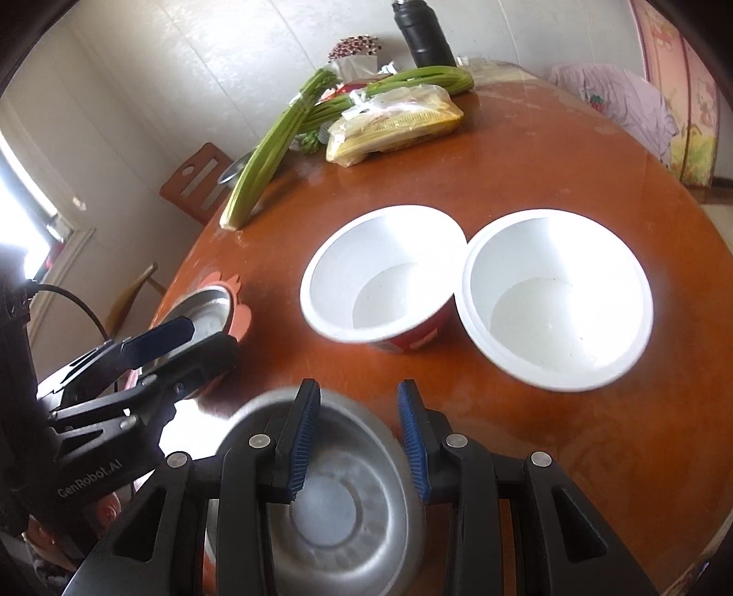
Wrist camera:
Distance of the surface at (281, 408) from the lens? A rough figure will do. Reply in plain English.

Along the camera's viewing axis, the surface at (281, 408) is 0.16 m out.

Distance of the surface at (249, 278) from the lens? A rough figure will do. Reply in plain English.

Along the camera's viewing axis, the surface at (249, 278) is 0.33 m out.

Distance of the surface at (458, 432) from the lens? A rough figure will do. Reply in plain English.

Along the camera's viewing axis, the surface at (458, 432) is 0.14 m out.

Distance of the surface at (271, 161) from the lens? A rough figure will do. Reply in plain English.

Along the camera's viewing axis, the surface at (271, 161) is 0.43 m out.

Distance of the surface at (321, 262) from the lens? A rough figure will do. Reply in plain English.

Along the camera's viewing axis, the surface at (321, 262) is 0.20 m out.

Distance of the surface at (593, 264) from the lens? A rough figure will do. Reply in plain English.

Along the camera's viewing axis, the surface at (593, 264) is 0.13 m out.

